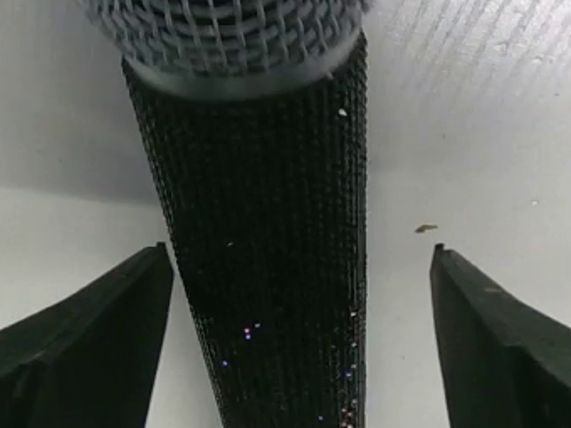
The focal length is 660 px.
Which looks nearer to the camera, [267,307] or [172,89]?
[172,89]

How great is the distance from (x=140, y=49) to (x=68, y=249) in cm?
9.3

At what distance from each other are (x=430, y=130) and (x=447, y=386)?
0.197 feet

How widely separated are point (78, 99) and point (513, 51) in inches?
3.76

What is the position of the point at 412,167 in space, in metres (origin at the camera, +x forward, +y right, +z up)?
(0.163, 0.032, 0.012)

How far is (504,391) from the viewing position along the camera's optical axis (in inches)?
3.51

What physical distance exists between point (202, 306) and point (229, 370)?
18 mm

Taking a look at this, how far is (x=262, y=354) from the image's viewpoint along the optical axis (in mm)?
138

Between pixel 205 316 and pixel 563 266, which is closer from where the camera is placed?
pixel 205 316

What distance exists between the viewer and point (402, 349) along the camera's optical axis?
8.61 inches

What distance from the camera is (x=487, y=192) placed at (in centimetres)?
17.2

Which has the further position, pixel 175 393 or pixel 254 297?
pixel 175 393

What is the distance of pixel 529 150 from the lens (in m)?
0.16

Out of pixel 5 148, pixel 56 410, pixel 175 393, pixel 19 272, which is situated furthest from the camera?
pixel 175 393

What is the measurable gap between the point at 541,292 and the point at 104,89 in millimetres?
145

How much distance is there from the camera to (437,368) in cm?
22.9

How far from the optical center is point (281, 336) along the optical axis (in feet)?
0.44

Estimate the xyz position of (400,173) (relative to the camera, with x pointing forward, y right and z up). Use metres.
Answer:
(0.165, 0.029, 0.010)

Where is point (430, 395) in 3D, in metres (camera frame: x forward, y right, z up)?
(0.241, 0.053, -0.066)

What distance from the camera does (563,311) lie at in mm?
213

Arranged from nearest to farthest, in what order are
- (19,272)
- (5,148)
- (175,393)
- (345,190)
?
(345,190) → (5,148) → (19,272) → (175,393)

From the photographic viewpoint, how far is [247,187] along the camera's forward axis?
0.11 meters

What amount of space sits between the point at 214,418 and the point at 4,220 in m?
0.11
